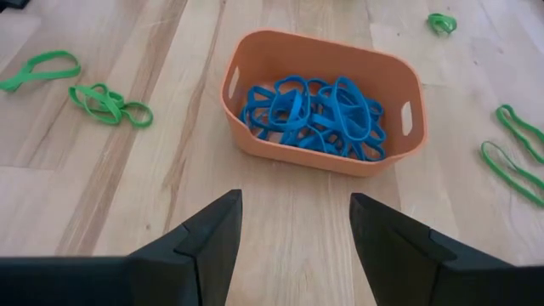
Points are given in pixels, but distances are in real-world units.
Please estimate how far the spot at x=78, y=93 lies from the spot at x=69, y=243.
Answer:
roughly 0.134 m
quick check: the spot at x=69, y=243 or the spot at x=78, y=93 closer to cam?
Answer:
the spot at x=69, y=243
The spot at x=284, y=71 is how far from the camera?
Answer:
roughly 0.266 m
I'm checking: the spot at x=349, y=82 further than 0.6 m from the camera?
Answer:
no
